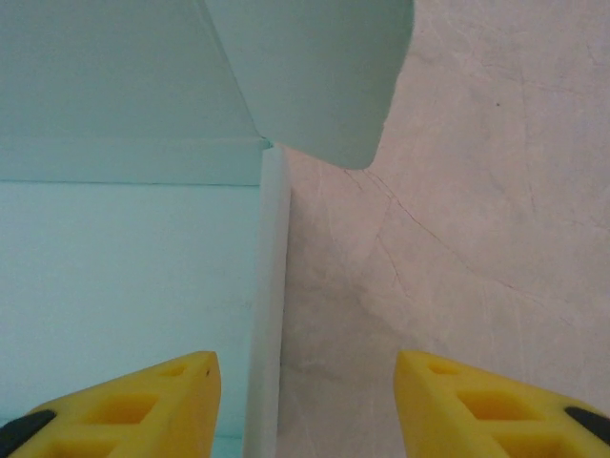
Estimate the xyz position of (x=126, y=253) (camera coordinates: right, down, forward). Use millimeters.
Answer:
(-74, 10, 159)

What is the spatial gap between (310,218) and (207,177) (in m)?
0.045

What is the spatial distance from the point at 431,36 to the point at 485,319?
0.124 m

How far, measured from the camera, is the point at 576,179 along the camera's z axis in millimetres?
151

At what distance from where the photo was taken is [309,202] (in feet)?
0.516

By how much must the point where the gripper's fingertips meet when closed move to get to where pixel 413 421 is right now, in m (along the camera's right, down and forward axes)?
(0.023, 0.006, -0.012)

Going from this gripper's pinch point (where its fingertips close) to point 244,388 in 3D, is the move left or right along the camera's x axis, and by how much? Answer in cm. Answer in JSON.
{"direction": "left", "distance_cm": 2.3}

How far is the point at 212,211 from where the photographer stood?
16.0 cm

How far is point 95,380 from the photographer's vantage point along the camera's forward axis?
0.150 metres

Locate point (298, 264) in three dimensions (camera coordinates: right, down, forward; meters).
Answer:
(-0.001, 0.014, 0.153)

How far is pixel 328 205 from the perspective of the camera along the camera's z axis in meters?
0.157

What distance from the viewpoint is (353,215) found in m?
0.155

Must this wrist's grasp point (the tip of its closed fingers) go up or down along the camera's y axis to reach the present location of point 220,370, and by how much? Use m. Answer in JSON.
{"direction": "down", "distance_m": 0.020}

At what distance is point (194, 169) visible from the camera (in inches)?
5.53

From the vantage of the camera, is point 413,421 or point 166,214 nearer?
point 413,421

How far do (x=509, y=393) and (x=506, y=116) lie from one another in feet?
0.421

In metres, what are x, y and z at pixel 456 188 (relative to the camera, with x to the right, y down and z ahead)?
(0.064, -0.017, 0.154)

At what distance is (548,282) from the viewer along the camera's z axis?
0.145 metres

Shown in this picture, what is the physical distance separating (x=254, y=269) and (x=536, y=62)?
0.151 metres

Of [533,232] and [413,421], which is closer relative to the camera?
[413,421]

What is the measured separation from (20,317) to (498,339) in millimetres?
195

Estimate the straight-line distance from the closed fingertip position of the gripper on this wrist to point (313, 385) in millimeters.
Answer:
57

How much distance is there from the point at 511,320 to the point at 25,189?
0.214 meters

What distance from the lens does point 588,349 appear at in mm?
140
